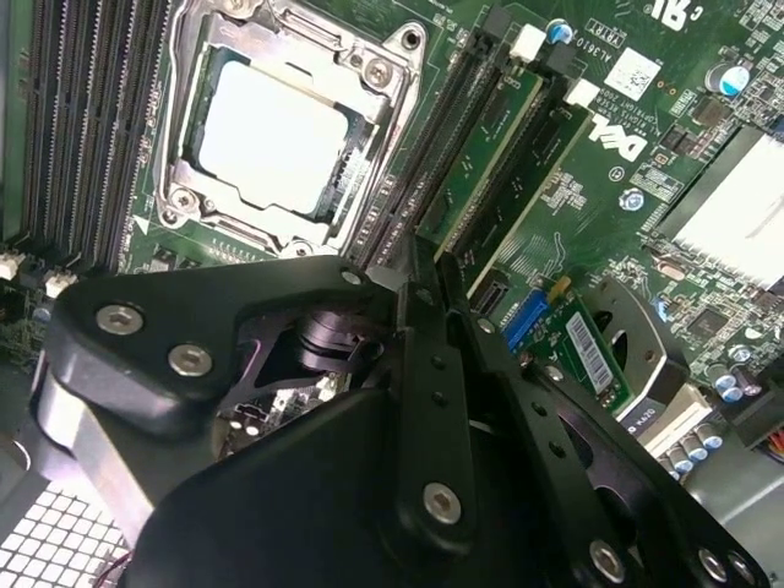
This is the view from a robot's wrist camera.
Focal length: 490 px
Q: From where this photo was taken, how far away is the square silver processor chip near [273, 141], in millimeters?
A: I'd say 161 mm.
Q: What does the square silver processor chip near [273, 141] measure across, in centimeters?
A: It measures about 4.4 cm.
